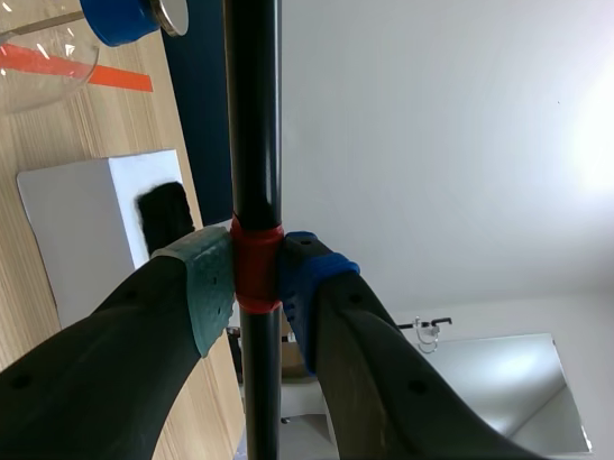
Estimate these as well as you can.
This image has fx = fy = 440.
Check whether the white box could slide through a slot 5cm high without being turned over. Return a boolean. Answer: False
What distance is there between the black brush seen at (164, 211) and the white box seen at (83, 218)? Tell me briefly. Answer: roughly 6.3cm
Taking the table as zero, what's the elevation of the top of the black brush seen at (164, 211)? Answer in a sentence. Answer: Its top is 8.7cm up.
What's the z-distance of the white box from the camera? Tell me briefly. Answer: Depth: 31.4cm.
